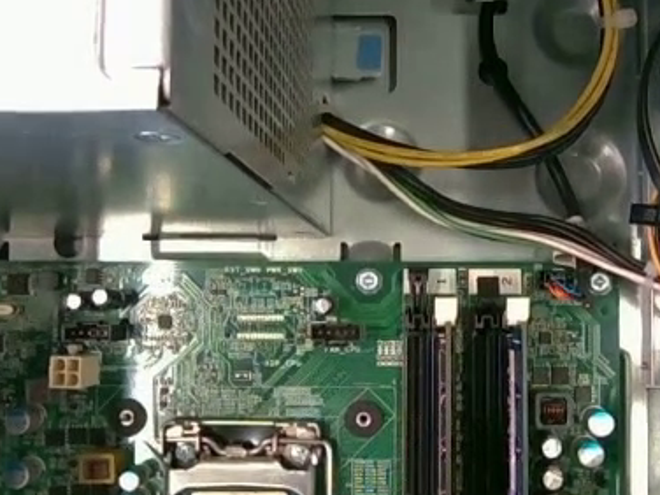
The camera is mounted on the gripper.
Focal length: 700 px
**Question:** What's the distance from my viewpoint to the motherboard @ (x=271, y=357)? Tell me briefly.
**Answer:** 8.7 in or so.

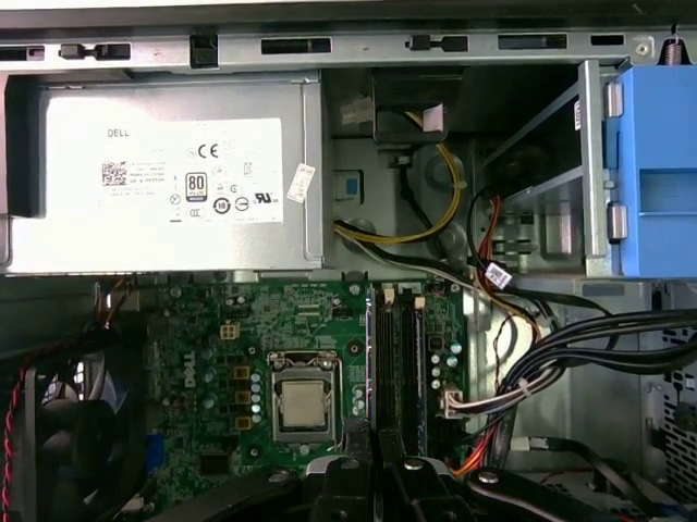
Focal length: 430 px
**Question:** What's the distance from my viewpoint to the green circuit motherboard @ (x=219, y=327)? Tell me briefly.
**Answer:** 12.4 in or so.

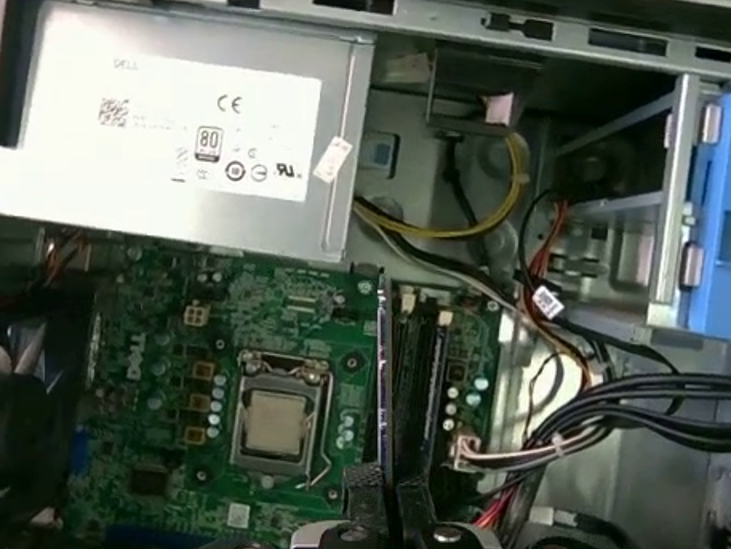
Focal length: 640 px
**Question:** What's the distance from my viewpoint to the surface at (x=179, y=373)? Tell me briefly.
**Answer:** 14.1 in or so.

